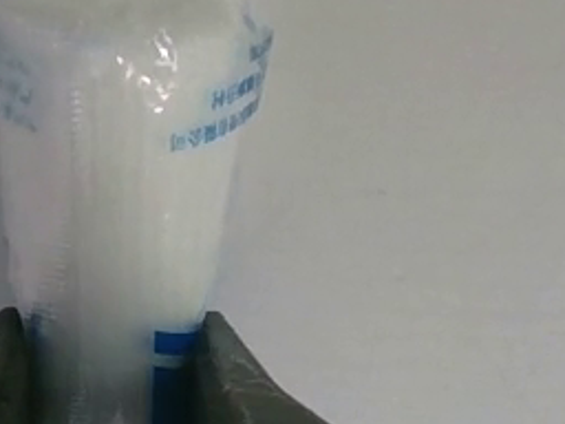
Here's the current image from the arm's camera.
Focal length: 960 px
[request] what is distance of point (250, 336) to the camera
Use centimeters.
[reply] Estimated at 16.2 centimeters.
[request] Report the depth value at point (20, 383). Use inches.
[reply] The camera is 4.8 inches from point (20, 383).
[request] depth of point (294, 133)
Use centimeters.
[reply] Its depth is about 14.2 centimeters.
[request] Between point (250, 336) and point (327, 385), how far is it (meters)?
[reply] Best guess: 0.017 meters.
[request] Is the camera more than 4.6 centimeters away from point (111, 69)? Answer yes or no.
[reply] Yes
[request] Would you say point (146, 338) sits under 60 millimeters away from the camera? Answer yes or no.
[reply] No
